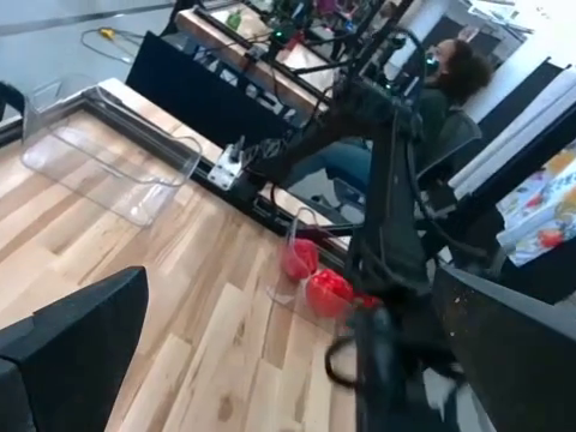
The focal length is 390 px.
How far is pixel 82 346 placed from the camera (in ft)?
0.235

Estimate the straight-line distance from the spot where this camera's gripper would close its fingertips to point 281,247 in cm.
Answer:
69.7

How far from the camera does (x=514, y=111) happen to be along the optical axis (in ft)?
12.501

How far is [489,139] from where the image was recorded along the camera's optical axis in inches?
151.68

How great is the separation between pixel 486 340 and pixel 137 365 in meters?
0.462

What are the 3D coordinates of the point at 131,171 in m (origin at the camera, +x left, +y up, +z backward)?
(0.293, 0.084, -0.705)

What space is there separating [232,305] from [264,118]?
1252 mm

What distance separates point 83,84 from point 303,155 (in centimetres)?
47.8

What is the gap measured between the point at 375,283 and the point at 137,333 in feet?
1.005

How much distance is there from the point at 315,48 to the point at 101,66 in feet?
4.987

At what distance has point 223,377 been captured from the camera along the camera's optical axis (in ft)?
1.701

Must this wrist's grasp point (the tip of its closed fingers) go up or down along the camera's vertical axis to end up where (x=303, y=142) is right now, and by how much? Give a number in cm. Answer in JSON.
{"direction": "up", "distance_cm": 14.4}

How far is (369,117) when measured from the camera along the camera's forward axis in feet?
1.689

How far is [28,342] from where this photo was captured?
0.061 m

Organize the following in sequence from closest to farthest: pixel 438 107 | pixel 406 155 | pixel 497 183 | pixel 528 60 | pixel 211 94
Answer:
pixel 406 155, pixel 497 183, pixel 211 94, pixel 438 107, pixel 528 60

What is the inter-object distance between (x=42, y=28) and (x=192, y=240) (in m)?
2.800

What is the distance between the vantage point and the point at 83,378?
0.073m

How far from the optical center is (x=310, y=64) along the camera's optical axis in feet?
6.699

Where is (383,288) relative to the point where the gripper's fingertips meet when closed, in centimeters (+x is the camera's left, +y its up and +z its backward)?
(-8.7, -4.8, -26.1)

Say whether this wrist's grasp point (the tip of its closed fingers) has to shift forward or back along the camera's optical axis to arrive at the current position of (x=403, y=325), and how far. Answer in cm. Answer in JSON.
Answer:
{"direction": "forward", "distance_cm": 23.2}

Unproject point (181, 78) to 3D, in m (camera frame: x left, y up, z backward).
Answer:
(0.479, 0.617, -1.716)

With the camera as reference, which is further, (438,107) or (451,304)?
(438,107)

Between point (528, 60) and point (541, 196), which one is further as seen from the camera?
point (528, 60)

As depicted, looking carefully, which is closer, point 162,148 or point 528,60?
point 162,148

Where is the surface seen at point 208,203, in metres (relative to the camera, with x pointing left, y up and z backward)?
(0.161, 0.025, -0.769)

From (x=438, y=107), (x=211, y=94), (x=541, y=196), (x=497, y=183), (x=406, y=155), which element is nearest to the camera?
(x=406, y=155)

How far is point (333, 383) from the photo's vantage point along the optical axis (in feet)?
2.053
